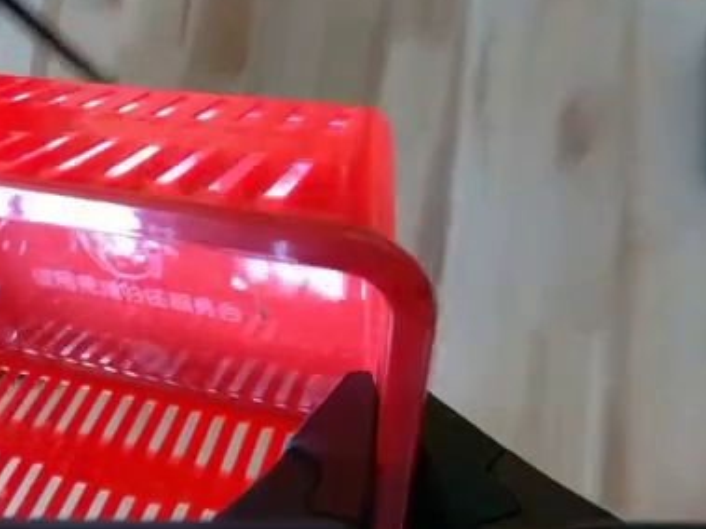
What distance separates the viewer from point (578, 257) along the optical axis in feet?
1.092

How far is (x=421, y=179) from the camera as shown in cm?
35.3

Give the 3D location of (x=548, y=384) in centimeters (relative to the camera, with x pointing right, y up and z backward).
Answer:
(10.3, -6.4, -31.9)

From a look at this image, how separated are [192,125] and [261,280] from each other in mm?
50

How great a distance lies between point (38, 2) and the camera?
412 millimetres

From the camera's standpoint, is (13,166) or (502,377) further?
(502,377)

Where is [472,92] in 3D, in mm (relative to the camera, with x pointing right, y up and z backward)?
(69, 101, -362)

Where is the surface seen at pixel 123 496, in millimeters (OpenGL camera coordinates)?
(-56, -56, -141)

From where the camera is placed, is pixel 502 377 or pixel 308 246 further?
pixel 502 377

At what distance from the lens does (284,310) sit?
0.484 feet

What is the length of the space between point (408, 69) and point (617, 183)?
0.449 feet

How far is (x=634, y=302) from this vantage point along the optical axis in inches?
12.76

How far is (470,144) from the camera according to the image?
355mm

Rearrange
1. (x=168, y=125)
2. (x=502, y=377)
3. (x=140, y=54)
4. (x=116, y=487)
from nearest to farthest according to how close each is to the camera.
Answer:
1. (x=168, y=125)
2. (x=116, y=487)
3. (x=502, y=377)
4. (x=140, y=54)

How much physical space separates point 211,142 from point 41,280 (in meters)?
0.091

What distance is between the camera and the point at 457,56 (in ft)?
1.207

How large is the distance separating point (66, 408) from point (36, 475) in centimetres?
2.0

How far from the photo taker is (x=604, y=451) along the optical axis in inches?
12.14

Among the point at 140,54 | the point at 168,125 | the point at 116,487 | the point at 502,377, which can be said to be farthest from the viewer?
the point at 140,54

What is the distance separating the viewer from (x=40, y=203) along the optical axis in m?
0.069

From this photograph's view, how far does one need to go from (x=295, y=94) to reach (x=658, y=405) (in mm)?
270

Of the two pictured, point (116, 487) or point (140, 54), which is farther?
point (140, 54)

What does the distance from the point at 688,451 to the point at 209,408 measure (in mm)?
260
